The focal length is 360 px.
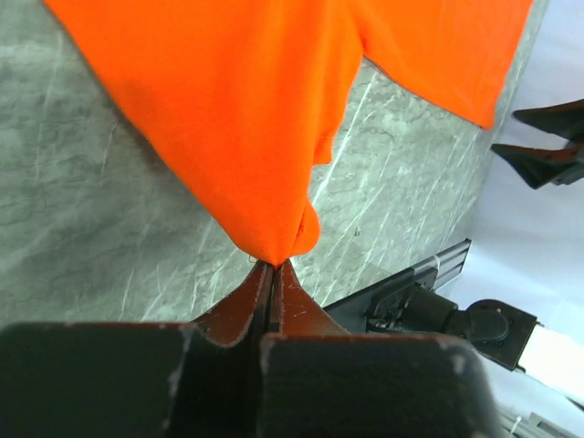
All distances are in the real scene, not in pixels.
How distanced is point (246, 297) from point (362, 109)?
0.212m

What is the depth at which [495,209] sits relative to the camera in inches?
25.79

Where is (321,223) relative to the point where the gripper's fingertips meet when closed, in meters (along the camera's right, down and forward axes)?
(0.030, -0.016, 0.132)

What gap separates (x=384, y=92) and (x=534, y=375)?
334mm

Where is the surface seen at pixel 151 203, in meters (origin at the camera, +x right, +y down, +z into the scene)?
(-0.066, -0.008, 0.167)

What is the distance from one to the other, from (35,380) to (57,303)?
14.4 centimetres

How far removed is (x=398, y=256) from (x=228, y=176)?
1.062ft

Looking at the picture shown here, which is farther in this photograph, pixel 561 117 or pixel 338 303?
pixel 561 117

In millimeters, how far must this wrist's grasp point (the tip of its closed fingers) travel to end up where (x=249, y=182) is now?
38

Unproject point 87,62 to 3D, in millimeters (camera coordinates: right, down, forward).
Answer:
(-74, -58, 129)

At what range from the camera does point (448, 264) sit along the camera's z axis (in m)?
0.627

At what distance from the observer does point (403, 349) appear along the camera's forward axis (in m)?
0.032

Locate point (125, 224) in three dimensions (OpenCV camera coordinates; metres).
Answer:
(-0.075, 0.001, 0.161)

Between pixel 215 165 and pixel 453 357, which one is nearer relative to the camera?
pixel 453 357

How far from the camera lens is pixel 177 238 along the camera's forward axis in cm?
18.5

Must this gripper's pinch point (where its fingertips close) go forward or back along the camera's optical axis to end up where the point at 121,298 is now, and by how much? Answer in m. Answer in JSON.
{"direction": "forward", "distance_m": 0.024}

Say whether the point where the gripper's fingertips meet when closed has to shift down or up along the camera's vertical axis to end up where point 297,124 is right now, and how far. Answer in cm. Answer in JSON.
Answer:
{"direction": "up", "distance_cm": 6.5}

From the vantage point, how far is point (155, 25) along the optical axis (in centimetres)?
13.4

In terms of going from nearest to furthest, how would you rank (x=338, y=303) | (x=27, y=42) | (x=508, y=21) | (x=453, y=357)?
1. (x=453, y=357)
2. (x=27, y=42)
3. (x=338, y=303)
4. (x=508, y=21)

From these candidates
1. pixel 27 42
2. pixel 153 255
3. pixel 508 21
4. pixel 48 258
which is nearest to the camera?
pixel 27 42

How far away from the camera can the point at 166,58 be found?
139 mm

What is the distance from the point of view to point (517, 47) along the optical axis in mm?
512

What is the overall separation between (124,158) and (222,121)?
0.044 m

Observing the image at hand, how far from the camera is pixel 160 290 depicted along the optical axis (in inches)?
7.42

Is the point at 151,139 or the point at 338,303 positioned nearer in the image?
the point at 151,139

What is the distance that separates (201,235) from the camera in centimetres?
19.6

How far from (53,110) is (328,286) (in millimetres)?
252
